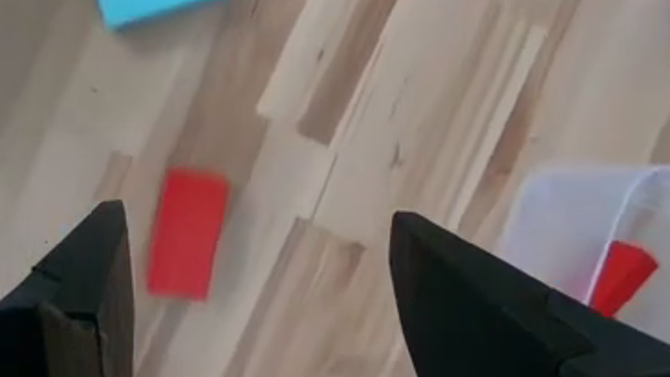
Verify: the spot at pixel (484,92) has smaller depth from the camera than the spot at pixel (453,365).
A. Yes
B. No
B. No
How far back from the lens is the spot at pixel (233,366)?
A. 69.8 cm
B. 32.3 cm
B. 32.3 cm
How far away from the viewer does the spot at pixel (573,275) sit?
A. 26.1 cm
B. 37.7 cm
B. 37.7 cm
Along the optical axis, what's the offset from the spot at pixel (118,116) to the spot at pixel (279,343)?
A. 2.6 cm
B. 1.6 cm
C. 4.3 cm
C. 4.3 cm
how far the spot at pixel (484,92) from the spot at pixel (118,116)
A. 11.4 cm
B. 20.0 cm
B. 20.0 cm
